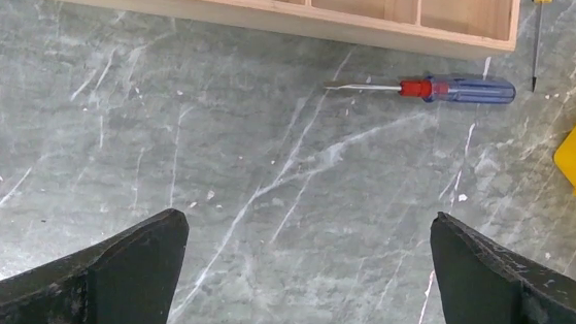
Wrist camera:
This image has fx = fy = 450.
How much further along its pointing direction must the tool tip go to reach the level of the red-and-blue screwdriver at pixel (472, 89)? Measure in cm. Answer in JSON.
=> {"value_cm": 18.7}
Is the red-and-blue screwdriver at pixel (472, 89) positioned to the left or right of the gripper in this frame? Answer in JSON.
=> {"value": "right"}
